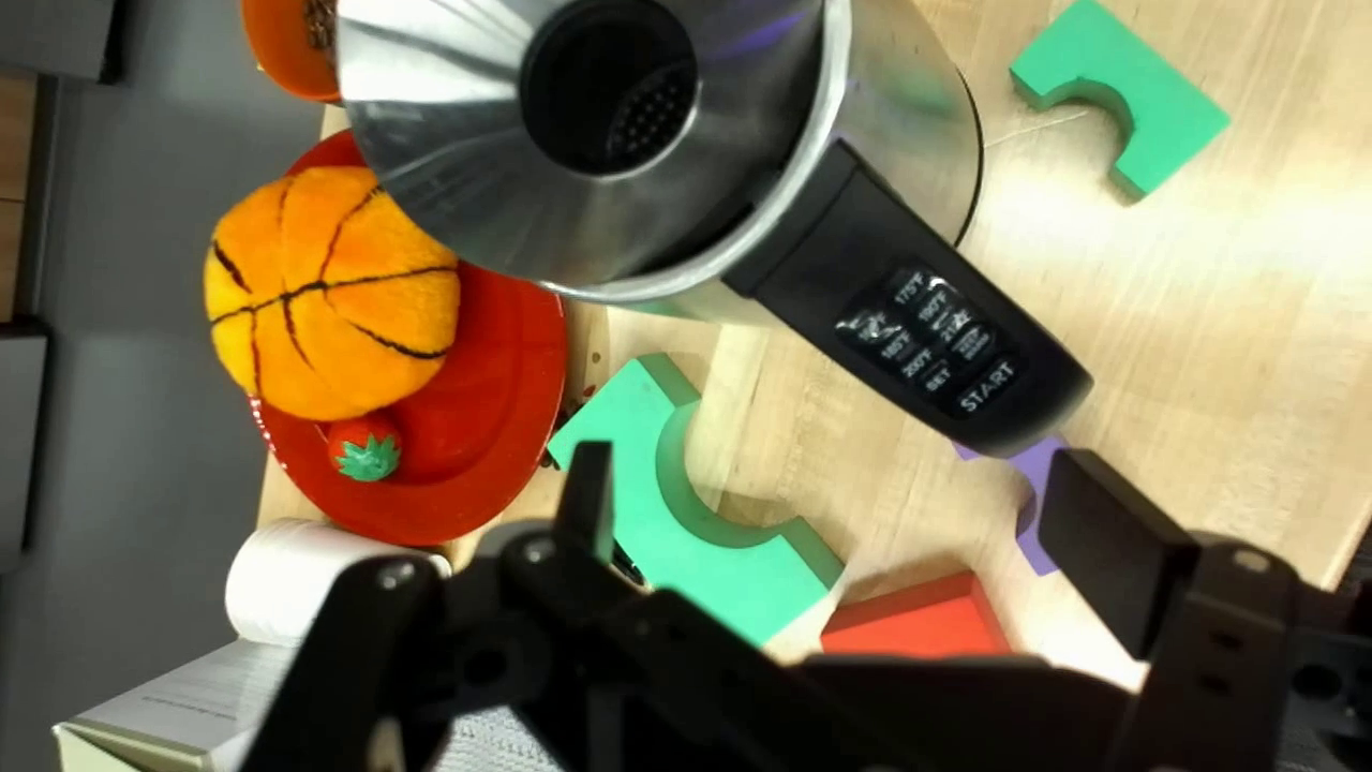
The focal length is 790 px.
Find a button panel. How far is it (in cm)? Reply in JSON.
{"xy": [934, 332], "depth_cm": 19.0}
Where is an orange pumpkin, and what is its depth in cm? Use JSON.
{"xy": [331, 290], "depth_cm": 40.0}
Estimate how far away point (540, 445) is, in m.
0.44
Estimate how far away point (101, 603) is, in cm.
222.6
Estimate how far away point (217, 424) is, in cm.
196.9
